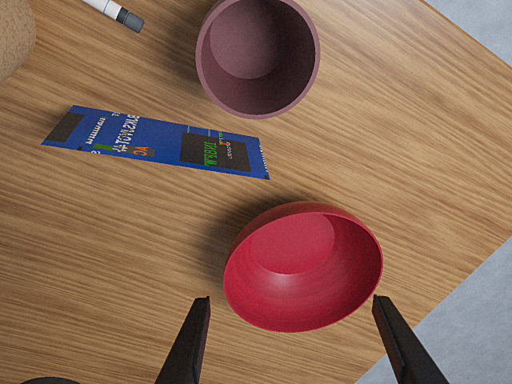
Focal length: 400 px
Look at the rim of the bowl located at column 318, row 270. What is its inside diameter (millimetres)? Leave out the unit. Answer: 129
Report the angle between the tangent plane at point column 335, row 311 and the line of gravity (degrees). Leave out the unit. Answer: 10
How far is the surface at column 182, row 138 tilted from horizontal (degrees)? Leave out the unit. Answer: 90
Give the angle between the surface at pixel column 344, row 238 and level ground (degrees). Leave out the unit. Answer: 43
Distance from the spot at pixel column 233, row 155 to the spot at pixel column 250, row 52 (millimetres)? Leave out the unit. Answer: 71
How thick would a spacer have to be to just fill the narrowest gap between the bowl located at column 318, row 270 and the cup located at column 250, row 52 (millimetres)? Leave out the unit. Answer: 81
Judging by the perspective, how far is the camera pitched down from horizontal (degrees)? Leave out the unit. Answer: 58
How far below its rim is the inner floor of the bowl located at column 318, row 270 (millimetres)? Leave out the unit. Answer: 46
